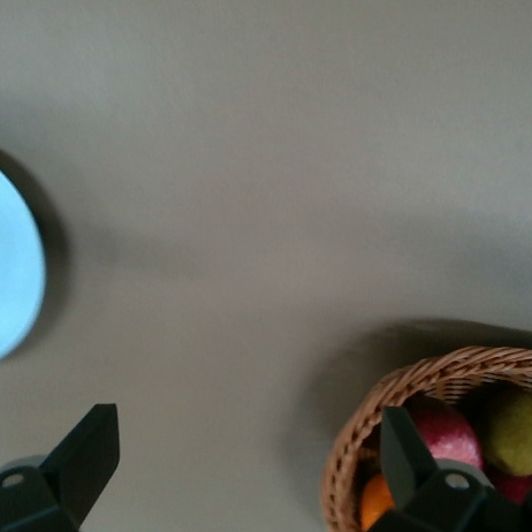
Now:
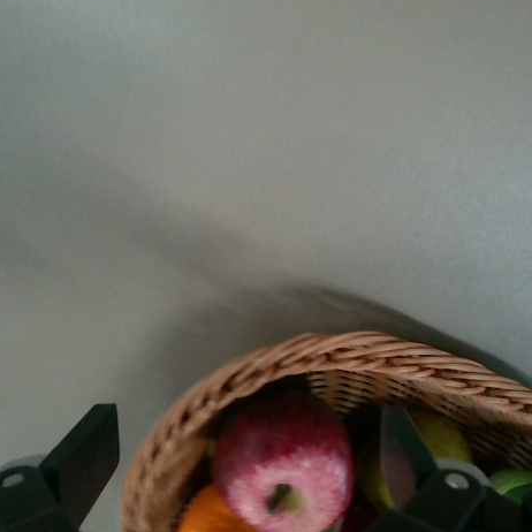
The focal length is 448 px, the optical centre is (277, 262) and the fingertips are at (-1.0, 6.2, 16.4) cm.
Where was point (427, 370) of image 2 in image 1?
[511, 363]
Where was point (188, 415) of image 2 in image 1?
[356, 434]
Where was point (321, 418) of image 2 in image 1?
[448, 414]
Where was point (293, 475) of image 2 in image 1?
[443, 456]
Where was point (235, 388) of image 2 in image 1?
[383, 408]
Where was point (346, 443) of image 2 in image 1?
[468, 426]
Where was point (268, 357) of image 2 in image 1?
[402, 382]
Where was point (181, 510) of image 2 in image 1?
[355, 502]
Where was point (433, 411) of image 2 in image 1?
[518, 387]
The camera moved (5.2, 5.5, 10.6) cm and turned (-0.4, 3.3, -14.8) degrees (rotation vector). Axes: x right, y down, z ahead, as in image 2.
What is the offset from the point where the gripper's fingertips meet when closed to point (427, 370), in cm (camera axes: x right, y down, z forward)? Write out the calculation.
Same point in image 1: (511, 363)
Lens distortion: small
Without the rotation = (511, 363) rotated by (0.4, -3.3, 14.8) degrees = (447, 409)
Parallax in y = 409 - 370 = 39 px
Pixels from centre = 409 - 262 = 147 px
Depth = (focal length · move down - pixels from centre · move ahead) / parallax = (448 · 5.5 - 147 · 10.6) / 39 = (2464 - 1558.2) / 39 = 905.8 / 39 = 23.2 cm
Right of the camera = (x - centre x) · depth / focal length = (427 - 277) · 23.2 / 448 = 7.8 cm
Down from the camera = (y - centre y) · depth / focal length = (370 - 262) · 23.2 / 448 = 5.6 cm
From the fingertips = (right, down, depth) - fingertips = (7.8, 5.6, 23.2) - (-1.0, 6.2, 16.4) = (8.8, -0.6, 6.8) cm
Between the fingers? no
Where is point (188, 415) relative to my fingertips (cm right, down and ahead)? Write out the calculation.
Same point in image 1: (356, 434)
Lens distortion: small
Without the rotation = (356, 434) rotated by (0.4, -3.3, 14.8) degrees = (284, 441)
Parallax in x = 284 - 188 = 96 px
Pixels from centre = 284 - 277 = 7 px
Depth = (focal length · move right - pixels from centre · move ahead) / parallax = (448 · 5.2 - 7 · 10.6) / 96 = (2329.6 - 74.2) / 96 = 2255.4 / 96 = 23.5 cm
Right of the camera = (x - centre x) · depth / focal length = (188 - 277) · 23.5 / 448 = -4.7 cm
Down from the camera = (y - centre y) · depth / focal length = (415 - 262) · 23.5 / 448 = 8.0 cm
From the fingertips = (right, down, depth) - fingertips = (-4.7, 8.0, 23.5) - (-1.0, 6.2, 16.4) = (-3.7, 1.8, 7.1) cm
Between the fingers? no
